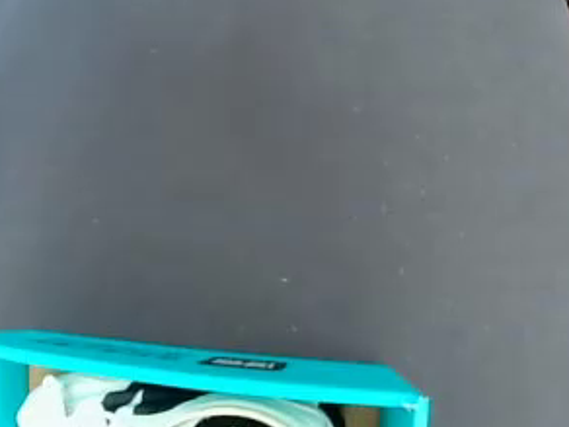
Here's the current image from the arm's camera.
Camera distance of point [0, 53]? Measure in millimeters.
approx. 488 mm
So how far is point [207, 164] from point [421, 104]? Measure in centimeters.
approx. 21.2 cm
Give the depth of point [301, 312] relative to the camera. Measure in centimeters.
approx. 33.9 cm
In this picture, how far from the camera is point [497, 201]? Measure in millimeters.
approx. 345 mm
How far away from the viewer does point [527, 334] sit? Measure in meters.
approx. 0.311 m
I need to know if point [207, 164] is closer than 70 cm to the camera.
yes
